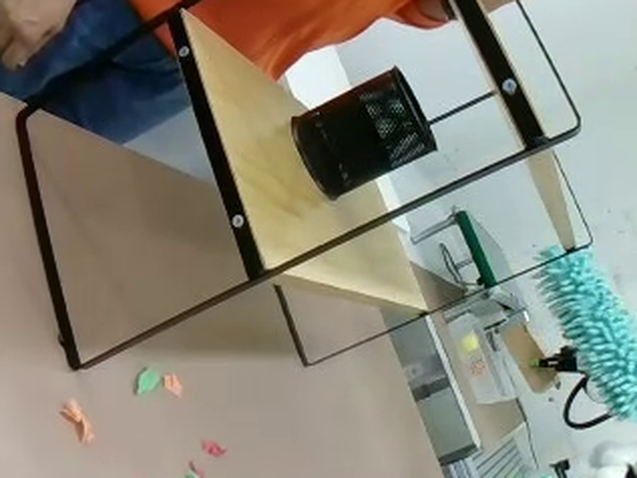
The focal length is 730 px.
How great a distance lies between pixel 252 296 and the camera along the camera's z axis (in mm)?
788

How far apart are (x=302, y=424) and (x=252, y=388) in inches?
3.66

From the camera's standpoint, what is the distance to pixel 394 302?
0.674 meters

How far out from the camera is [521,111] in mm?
380

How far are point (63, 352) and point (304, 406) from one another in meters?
0.364

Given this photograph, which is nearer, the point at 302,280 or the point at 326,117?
the point at 302,280

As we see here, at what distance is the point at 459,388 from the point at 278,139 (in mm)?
1557

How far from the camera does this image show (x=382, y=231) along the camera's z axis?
744 mm

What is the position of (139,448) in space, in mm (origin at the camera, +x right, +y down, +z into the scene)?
(-131, 149, 499)

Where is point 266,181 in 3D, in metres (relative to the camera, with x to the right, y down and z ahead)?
(-0.036, -0.039, 0.491)

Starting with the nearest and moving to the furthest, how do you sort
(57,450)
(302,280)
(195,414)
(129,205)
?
(57,450) → (302,280) → (195,414) → (129,205)

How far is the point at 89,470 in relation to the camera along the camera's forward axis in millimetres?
439

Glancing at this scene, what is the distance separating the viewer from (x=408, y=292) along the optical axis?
2.407ft

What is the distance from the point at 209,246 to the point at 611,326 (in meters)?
0.548

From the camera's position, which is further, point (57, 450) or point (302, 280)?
point (302, 280)

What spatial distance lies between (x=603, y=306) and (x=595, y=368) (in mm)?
87

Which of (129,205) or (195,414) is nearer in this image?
(195,414)

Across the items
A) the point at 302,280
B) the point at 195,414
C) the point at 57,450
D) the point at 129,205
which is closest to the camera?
the point at 57,450

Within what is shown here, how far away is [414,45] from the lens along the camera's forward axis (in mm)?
2560

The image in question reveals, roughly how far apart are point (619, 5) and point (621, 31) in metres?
0.269

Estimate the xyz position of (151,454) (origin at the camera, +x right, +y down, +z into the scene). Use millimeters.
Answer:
(-124, 155, 507)

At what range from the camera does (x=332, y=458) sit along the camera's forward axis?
2.561 ft

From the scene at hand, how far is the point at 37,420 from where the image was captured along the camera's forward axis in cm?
41.8
